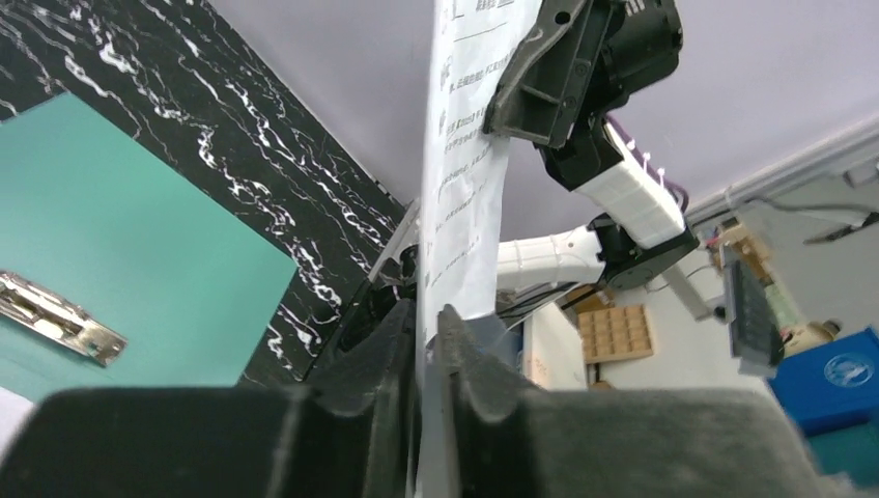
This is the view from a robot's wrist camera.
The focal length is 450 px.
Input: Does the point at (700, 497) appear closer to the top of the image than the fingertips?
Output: no
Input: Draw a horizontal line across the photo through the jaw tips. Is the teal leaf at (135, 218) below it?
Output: no
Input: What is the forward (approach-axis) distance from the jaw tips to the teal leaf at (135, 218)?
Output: 23.9 cm
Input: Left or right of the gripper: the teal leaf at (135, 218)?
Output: left
